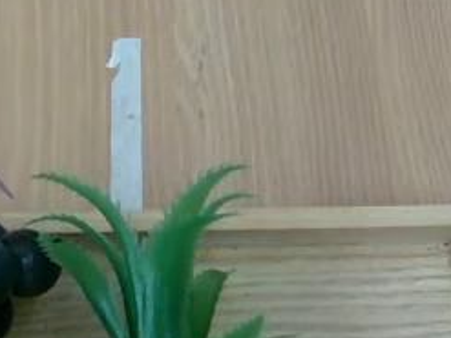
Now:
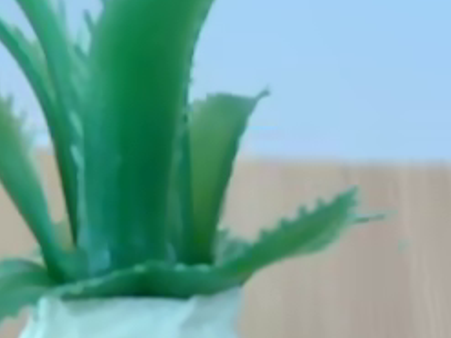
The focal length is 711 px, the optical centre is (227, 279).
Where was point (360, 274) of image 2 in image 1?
[316, 46]
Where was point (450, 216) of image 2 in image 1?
out of view
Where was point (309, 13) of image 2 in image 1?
out of view
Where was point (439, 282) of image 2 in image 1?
[404, 48]
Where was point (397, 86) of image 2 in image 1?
out of view
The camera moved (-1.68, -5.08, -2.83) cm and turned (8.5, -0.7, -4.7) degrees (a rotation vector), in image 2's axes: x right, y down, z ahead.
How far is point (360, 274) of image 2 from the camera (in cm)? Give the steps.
In image 1: (316, 46)
Lens distortion: small
Without the rotation = (316, 46) rotated by (-8.5, 0.7, 4.7) degrees = (335, 166)
Shift in y = 166 − 274 = -108 px
Pixels from centre = 166 − 279 = -113 px
Depth = (focal length × move down − pixels from centre × move ahead) / shift = (711 × (-5.08) − (-113) × (-2.83)) / (-108) = (-3611.88 − 319.79) / (-108) = -3931.67 / (-108) = 36.4 cm
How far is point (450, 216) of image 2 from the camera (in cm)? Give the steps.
In image 1: out of view, so can't triangulate
Depth ≈ 38.9 cm
